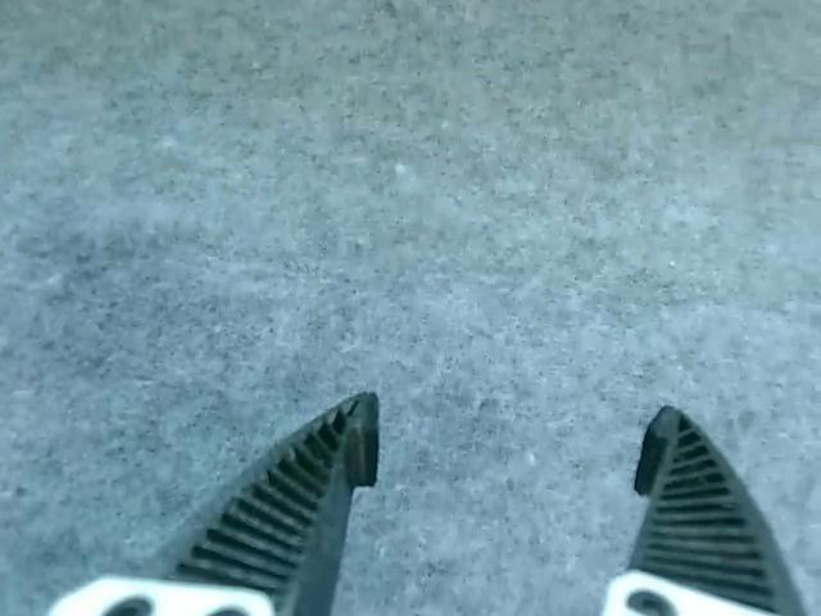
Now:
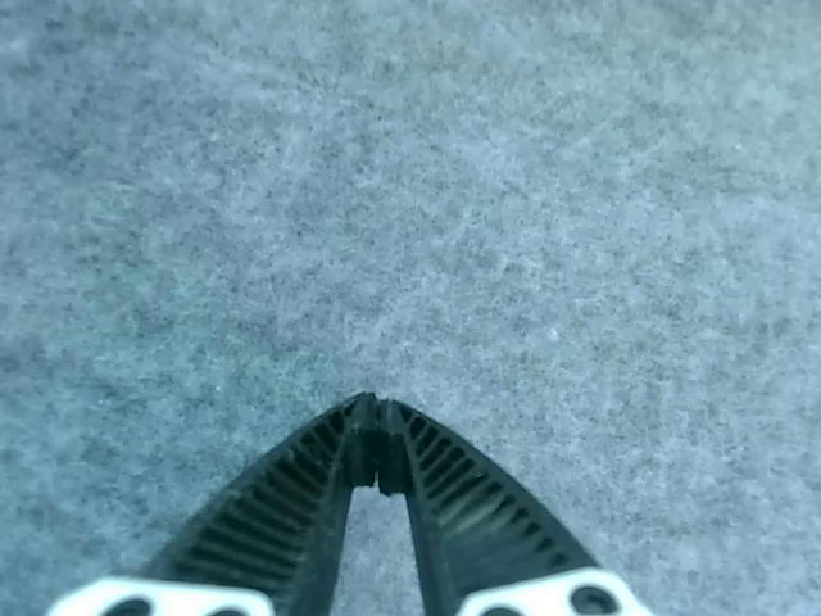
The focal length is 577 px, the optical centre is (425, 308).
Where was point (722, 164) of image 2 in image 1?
[661, 282]
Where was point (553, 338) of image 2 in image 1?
[535, 461]
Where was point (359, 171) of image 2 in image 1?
[343, 337]
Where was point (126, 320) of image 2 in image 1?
[148, 501]
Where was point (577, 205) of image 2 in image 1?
[537, 337]
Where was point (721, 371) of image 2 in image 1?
hidden
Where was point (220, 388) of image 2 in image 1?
hidden
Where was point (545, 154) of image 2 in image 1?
[502, 298]
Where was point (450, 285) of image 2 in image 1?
[434, 425]
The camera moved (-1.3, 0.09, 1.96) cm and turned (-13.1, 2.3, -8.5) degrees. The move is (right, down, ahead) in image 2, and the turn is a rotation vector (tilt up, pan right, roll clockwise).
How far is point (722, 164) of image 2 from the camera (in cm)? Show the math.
Same point in image 1: (661, 282)
Lens distortion: small
With the camera's turn undone = (661, 282) rotated by (13.1, -2.3, 8.5) degrees = (652, 183)
Disparity in x = 652 - 722 = -70 px
Pixels from centre = 652 - 425 = 227 px
Depth = (focal length · move right - pixels from centre · move ahead) / disparity = (577 · (-1.3) - 227 · 1.96) / (-70) = (-750.1 - 444.92) / (-70) = -1195.02 / (-70) = 17.1 cm
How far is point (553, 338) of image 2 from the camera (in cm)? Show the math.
Same point in image 1: (535, 461)
Lens distortion: small
With the camera's turn undone = (535, 461) rotated by (13.1, -2.3, 8.5) degrees = (494, 338)
Disparity in x = 494 - 553 = -59 px
Pixels from centre = 494 - 425 = 69 px
Depth = (focal length · move right - pixels from centre · move ahead) / disparity = (577 · (-1.3) - 69 · 1.96) / (-59) = (-750.1 - 135.24) / (-59) = -885.34 / (-59) = 15.0 cm
